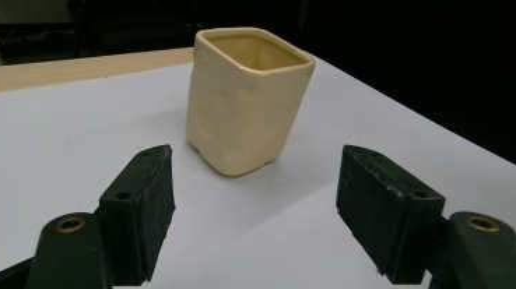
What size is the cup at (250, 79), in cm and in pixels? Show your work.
Real span: about 13.8 cm
Edge pixels: (240, 173), (257, 28)
Apparent span = sqrt((257 - 240)^2 + (173 - 28)^2) = 146 px
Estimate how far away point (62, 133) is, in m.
0.292
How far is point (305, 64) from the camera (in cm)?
24.2
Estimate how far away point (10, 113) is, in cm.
29.9
